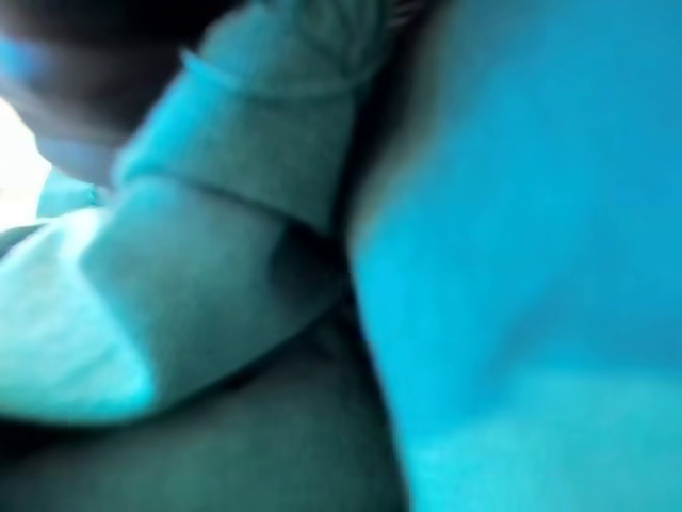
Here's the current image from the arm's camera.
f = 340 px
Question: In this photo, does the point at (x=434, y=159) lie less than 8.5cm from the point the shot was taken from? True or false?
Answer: True.

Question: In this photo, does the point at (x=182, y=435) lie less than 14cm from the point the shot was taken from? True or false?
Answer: True.

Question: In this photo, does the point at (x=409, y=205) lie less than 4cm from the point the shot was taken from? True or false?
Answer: False.

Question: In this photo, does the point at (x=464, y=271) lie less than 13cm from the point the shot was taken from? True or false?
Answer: True.

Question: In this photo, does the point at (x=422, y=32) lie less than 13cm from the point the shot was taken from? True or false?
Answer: True.

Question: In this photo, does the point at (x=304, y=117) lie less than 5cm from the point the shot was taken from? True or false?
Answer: False.

